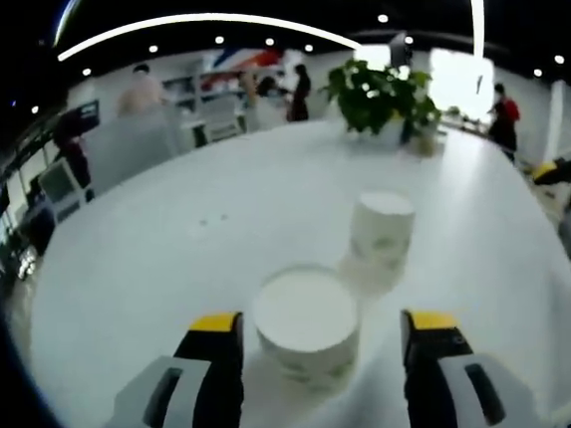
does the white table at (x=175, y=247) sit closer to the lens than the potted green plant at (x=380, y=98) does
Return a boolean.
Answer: True
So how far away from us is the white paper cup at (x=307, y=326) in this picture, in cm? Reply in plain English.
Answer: In this image, the depth of the white paper cup at (x=307, y=326) is roughly 8.3 cm.
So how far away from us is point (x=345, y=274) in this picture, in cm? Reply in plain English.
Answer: The distance from the camera to point (x=345, y=274) is 20.7 cm.
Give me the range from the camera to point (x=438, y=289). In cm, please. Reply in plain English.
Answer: In this image, the depth of point (x=438, y=289) is roughly 16.7 cm.
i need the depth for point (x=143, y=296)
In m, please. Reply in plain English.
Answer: Point (x=143, y=296) appears at a camera distance of 0.199 m.
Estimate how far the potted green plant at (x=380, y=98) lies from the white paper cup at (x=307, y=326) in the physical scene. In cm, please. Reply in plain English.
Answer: Measured point to point, the white paper cup at (x=307, y=326) and the potted green plant at (x=380, y=98) are 60.2 cm apart.
